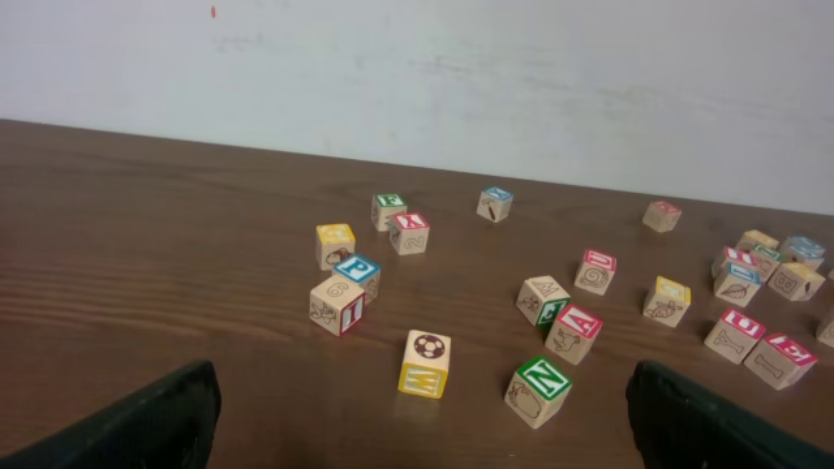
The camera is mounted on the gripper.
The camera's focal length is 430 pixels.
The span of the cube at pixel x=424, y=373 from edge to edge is 3 centimeters.
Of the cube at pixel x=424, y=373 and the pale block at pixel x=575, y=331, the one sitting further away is the pale block.
